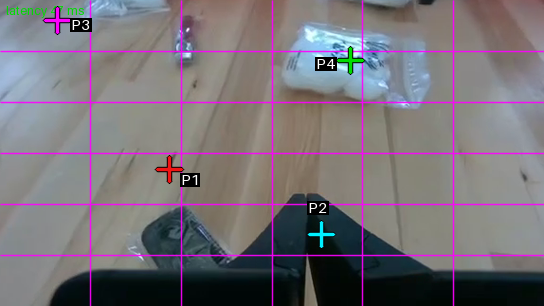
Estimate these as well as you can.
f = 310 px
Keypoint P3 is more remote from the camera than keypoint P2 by 25 cm.
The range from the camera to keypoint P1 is 19 cm.
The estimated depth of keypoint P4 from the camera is 23 cm.
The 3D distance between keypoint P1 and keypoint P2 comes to 14 cm.
